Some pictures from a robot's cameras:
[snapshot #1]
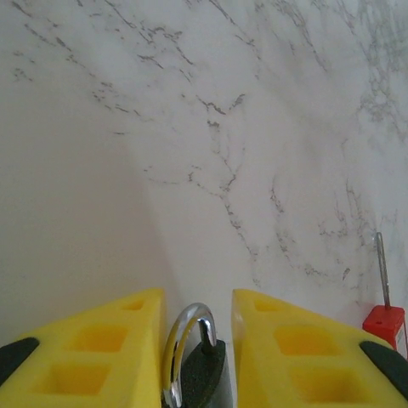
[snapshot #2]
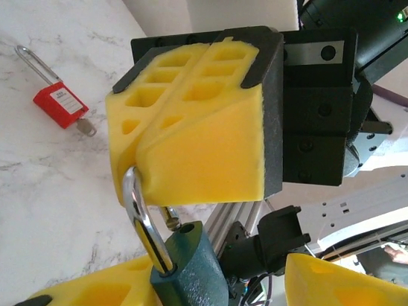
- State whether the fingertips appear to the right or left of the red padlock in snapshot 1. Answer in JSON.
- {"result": "left"}
